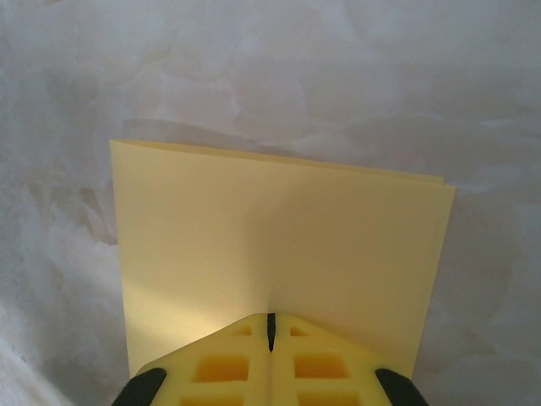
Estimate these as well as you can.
What depth does the camera see the surface at [193, 248] at? Use a full sentence.
Answer:
The range from the camera to the surface at [193, 248] is 9.8 cm.
Roughly how far is the surface at [193, 248] from the surface at [56, 320] in the actual scene? Use a full sentence.
Answer:
Between the surface at [193, 248] and the surface at [56, 320], the distance is 10.5 cm.
Depth order question: does the surface at [273, 126] come after the surface at [33, 239] going away from the camera? Return a boolean.
Answer:
false
How far from the camera would you say the surface at [56, 320] is? Use a full sentence.
Answer:
The surface at [56, 320] appears at a camera distance of 15.4 cm.
